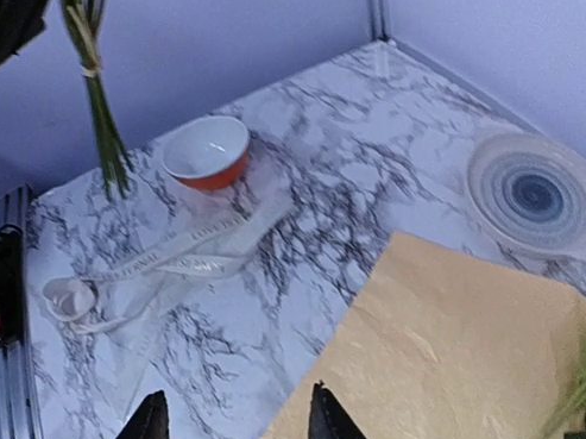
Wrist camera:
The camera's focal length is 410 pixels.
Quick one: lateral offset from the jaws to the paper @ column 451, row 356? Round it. Right 0.19 m
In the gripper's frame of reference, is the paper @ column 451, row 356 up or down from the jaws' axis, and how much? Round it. Down 0.17 m
